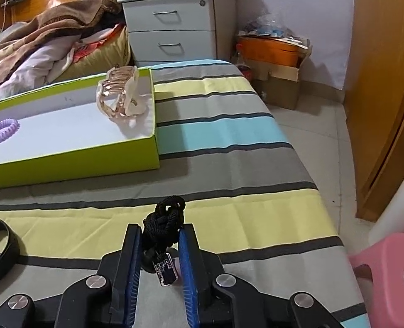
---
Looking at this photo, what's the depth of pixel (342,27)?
approx. 103.1 centimetres
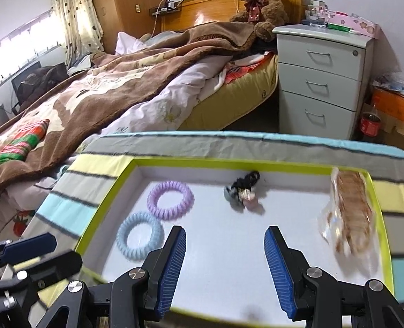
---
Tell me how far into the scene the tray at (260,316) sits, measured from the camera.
approx. 13.2 centimetres
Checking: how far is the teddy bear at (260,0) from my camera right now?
approx. 84.4 centimetres
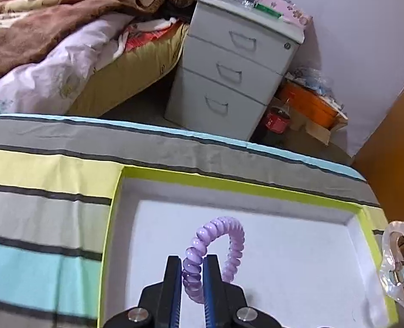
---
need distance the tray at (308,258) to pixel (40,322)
approx. 24.5 centimetres
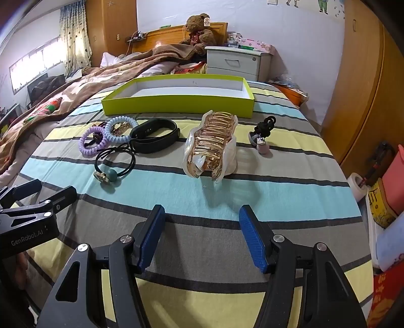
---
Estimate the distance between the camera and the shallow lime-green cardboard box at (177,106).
approx. 23.6 centimetres
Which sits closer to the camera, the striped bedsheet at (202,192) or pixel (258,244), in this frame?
pixel (258,244)
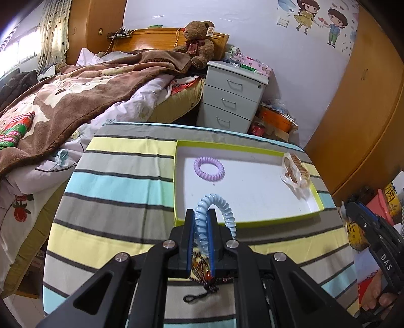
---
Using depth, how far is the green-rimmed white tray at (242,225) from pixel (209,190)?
approx. 7.9 centimetres
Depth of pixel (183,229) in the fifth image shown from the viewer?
approx. 9.2 centimetres
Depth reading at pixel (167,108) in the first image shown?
approx. 28.6 centimetres
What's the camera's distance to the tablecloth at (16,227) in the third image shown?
approx. 16.9 centimetres
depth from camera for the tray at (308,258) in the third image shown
approx. 23.8 centimetres
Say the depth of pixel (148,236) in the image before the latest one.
approx. 7.9 centimetres
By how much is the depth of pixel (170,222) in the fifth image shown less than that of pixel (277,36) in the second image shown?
56.4 centimetres
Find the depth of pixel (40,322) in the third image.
approx. 12.8 centimetres
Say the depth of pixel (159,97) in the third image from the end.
approx. 118.9 centimetres
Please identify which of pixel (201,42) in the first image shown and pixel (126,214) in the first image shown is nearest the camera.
pixel (126,214) in the first image shown
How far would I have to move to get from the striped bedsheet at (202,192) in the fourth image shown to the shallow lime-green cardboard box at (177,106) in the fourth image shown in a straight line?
approx. 16.2 centimetres
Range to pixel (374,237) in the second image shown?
approx. 13.6 centimetres
